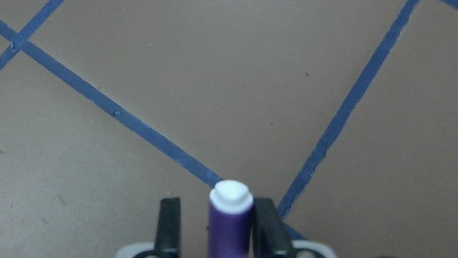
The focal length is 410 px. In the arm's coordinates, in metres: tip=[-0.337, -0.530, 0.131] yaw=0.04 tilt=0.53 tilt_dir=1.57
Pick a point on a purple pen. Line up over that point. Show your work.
Purple pen: at (230, 197)
Where the gripper would land: (216, 223)
Gap right in the image: about 0.004 m
Gap up in the image: about 0.007 m
Image right, in the arm's axes = (cos(yaw), sin(yaw)) = (cos(0.04), sin(0.04)) = (0.999, 0.040)
Image up, in the arm's axes = (-sin(yaw), cos(yaw)) = (-0.040, 0.999)
Move = gap right * image right + gap up * image up = 0.004 * (0.999, 0.040) + 0.007 * (-0.040, 0.999) = (0.004, 0.007) m
New position = tip + move = (-0.337, -0.530) + (0.004, 0.007) = (-0.333, -0.523) m
Length of the move = sqrt(0.004^2 + 0.007^2) = 0.008 m
Already lined up (within 0.02 m)? 0.008 < 0.02, so yes
